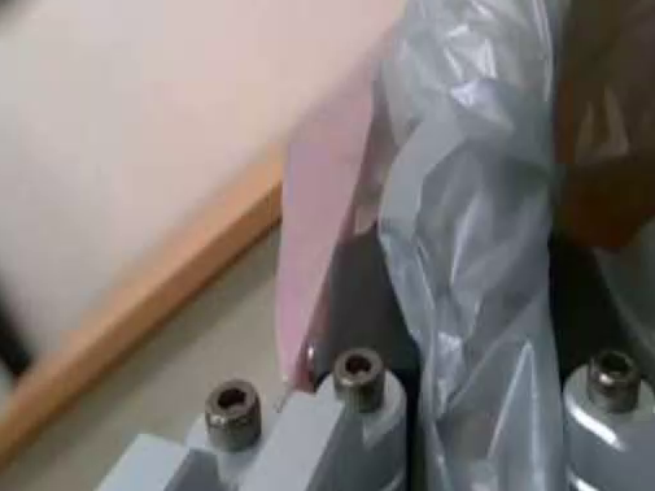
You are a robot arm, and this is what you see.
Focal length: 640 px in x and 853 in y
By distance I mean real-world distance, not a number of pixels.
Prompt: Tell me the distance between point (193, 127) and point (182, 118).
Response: 14 millimetres.

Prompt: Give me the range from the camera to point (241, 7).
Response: 662 millimetres.

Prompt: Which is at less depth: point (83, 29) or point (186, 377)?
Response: Point (186, 377).

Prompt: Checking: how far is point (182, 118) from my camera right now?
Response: 679 millimetres.

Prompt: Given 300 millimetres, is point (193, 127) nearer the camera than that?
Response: No.

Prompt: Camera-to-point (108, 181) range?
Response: 689 millimetres.

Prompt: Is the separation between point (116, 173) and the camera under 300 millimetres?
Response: No.

